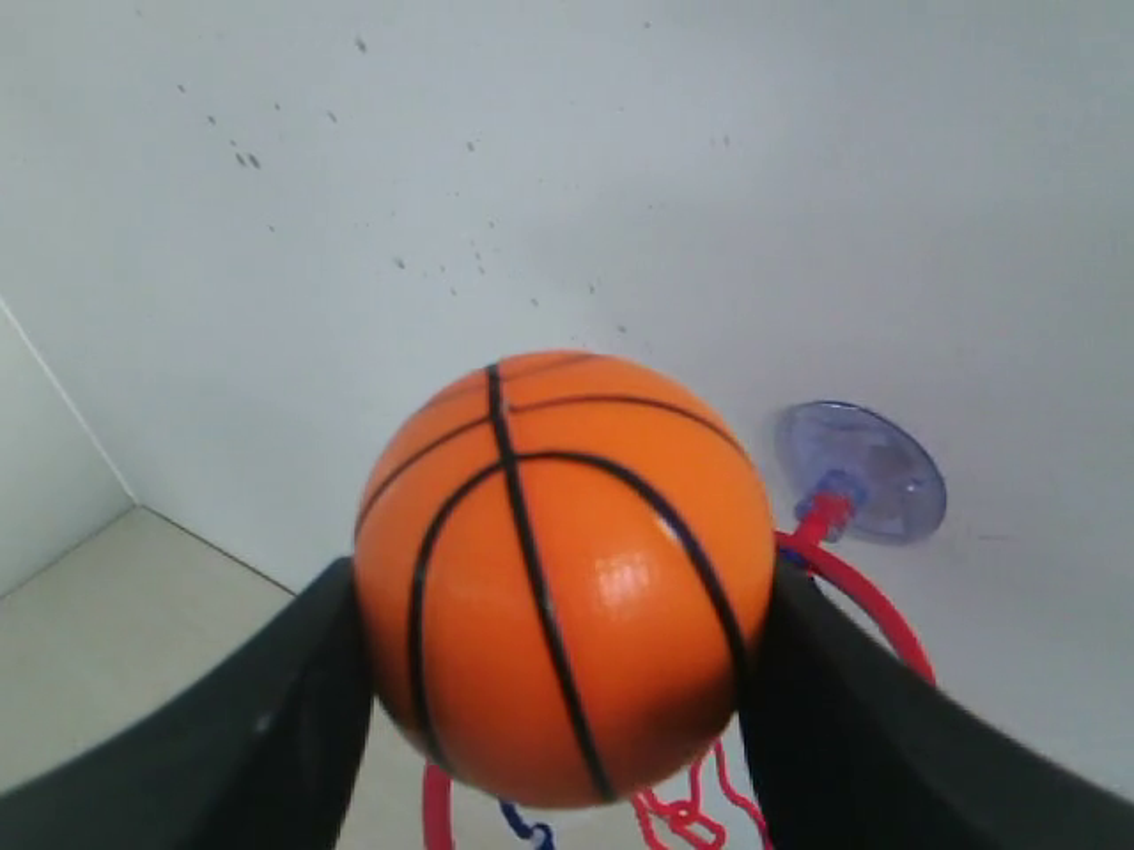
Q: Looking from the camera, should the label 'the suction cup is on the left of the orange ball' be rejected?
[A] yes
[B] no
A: A
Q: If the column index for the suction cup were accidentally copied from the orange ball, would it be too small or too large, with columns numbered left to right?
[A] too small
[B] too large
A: A
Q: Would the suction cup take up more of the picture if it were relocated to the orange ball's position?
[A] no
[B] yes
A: B
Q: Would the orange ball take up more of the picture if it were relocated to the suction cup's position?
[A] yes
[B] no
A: B
